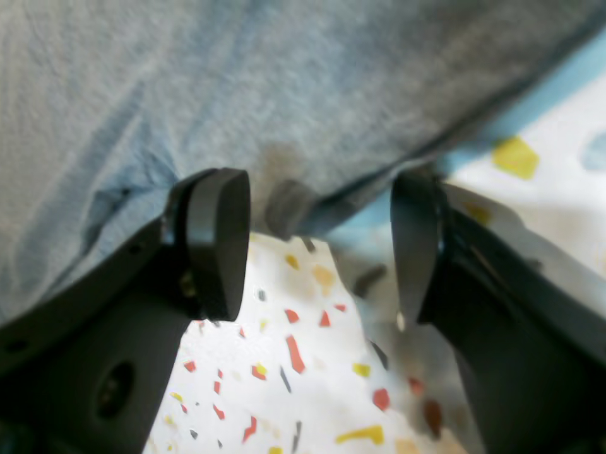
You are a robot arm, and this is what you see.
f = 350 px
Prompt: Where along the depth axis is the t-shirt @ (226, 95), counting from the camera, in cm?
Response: Looks like 15.1cm.

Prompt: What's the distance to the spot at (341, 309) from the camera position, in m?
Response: About 0.156m from the camera.

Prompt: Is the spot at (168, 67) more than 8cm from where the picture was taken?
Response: yes

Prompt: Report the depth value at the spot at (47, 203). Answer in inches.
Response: 11.5in, roughly.

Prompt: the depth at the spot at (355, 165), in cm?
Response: I'd estimate 11.8cm.

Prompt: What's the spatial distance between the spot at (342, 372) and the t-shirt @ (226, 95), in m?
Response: Estimated: 0.135m.

